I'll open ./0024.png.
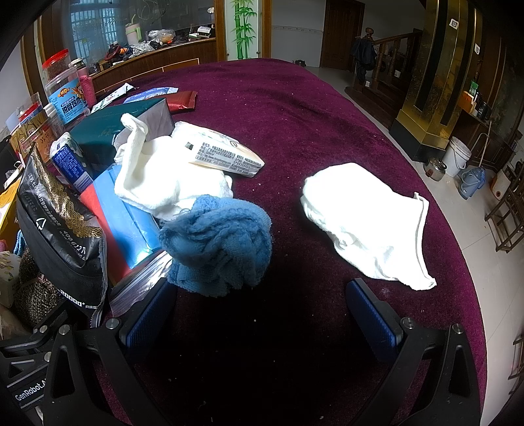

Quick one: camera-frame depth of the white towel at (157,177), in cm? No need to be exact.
about 11 centimetres

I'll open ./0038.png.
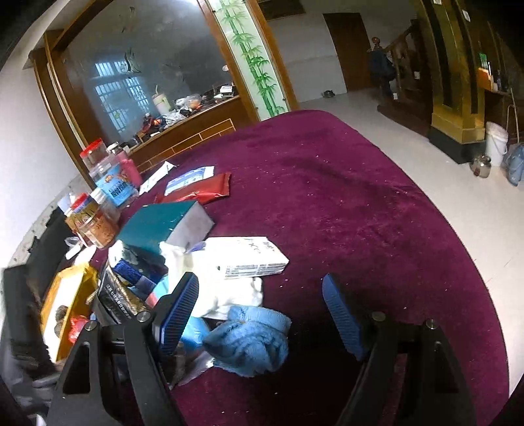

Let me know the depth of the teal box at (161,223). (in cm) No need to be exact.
about 23 centimetres

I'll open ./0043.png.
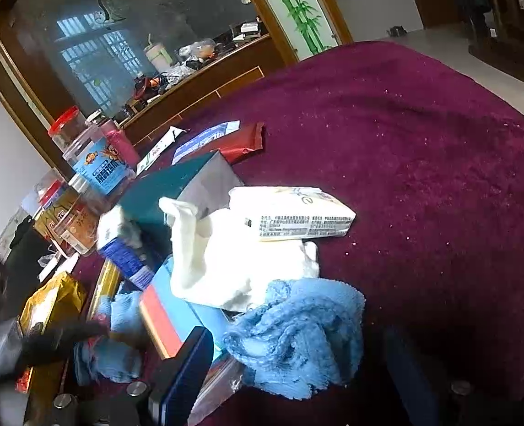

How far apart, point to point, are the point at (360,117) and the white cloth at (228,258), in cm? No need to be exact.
about 21 centimetres

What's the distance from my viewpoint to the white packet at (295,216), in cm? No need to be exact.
about 15 centimetres

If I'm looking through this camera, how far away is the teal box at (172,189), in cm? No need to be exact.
about 23 centimetres

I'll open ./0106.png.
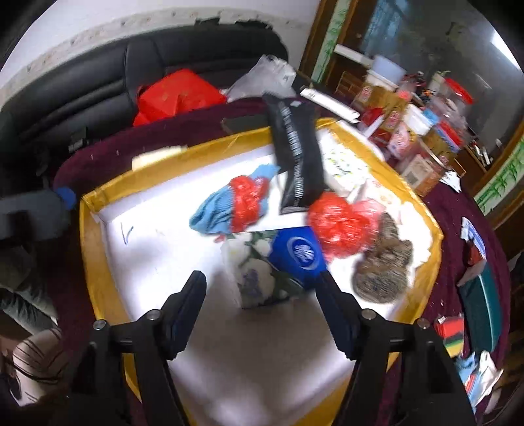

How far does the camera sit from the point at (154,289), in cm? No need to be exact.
about 13 centimetres

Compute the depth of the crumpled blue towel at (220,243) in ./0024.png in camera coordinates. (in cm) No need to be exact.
about 9 centimetres

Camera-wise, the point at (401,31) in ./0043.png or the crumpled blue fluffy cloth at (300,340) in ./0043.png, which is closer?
the crumpled blue fluffy cloth at (300,340) in ./0043.png

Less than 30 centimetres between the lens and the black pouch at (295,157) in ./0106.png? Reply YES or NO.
YES

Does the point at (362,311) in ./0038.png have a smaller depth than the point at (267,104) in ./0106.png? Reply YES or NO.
YES

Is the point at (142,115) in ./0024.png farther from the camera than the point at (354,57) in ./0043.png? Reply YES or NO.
NO

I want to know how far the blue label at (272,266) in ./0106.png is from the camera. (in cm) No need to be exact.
about 13 centimetres

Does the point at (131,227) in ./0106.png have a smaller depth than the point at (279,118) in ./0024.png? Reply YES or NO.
YES

